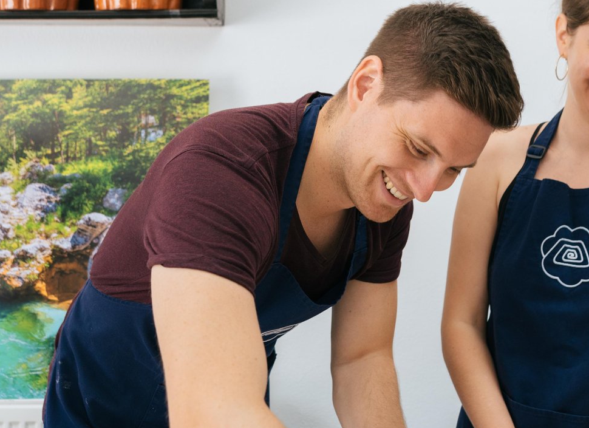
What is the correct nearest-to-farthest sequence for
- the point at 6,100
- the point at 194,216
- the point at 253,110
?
the point at 194,216
the point at 253,110
the point at 6,100

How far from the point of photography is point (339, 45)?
6.50ft

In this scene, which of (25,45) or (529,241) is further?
(25,45)

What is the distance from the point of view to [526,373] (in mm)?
1322

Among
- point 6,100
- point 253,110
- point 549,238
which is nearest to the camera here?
point 253,110

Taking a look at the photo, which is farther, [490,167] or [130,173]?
[130,173]

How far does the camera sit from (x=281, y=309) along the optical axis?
115cm

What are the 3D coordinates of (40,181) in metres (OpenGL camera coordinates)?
(-0.68, 0.09, -1.98)

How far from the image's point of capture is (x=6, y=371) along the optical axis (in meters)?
2.03

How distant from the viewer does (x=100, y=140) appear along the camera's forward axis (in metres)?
1.97

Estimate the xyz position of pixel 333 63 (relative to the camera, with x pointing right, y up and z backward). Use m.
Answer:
(0.11, 0.41, -1.99)

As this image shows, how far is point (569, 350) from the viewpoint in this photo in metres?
1.30

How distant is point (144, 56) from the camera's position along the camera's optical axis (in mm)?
1970

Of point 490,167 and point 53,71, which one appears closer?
point 490,167

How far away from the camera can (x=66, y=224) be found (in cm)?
199

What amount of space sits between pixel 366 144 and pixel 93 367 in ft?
1.91

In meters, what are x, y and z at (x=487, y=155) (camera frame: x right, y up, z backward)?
(0.37, 0.11, -1.37)

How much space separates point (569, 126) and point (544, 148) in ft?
0.20

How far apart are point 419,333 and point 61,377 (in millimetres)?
1096

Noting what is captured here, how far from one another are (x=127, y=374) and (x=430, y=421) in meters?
1.17

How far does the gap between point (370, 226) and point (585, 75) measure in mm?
458

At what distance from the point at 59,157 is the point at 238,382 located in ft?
4.58

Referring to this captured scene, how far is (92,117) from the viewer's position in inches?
77.5
